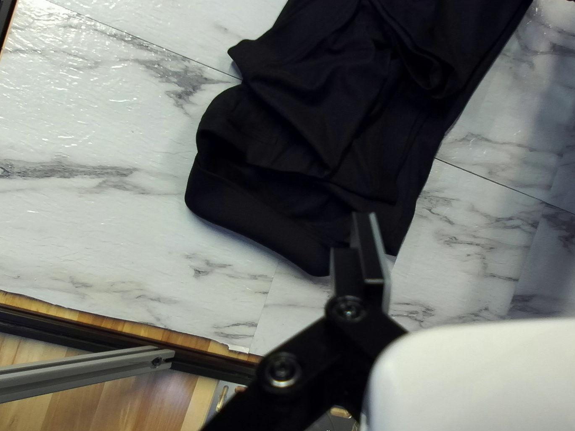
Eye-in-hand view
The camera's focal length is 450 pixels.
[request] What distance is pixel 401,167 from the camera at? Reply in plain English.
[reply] The range from the camera to pixel 401,167 is 48.7 cm.
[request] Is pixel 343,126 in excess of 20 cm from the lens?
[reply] yes
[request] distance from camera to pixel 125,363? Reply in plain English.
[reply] From where the picture was taken, pixel 125,363 is about 41.1 cm away.
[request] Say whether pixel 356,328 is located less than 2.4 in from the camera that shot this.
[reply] no
